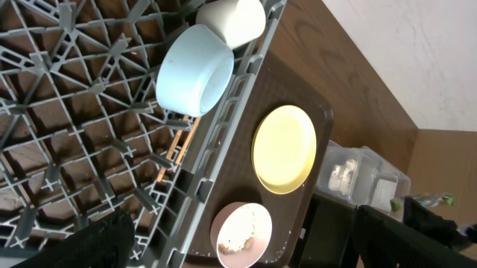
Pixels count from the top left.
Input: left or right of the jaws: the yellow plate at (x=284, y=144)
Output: right
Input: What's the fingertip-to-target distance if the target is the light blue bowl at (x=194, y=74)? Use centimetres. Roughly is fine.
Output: 20
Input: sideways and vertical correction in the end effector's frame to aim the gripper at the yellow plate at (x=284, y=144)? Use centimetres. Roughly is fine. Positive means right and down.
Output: (9, 17)
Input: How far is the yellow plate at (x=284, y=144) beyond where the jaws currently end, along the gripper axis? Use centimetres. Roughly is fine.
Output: 38
